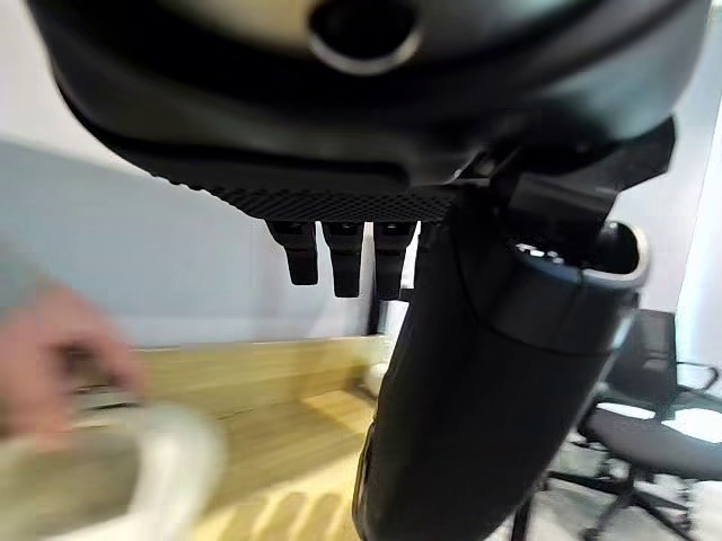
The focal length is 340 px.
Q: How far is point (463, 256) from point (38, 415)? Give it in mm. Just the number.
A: 223
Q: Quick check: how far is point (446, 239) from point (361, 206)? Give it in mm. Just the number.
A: 29
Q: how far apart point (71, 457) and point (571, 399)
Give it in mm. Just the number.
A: 242
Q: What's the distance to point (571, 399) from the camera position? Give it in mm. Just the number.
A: 61
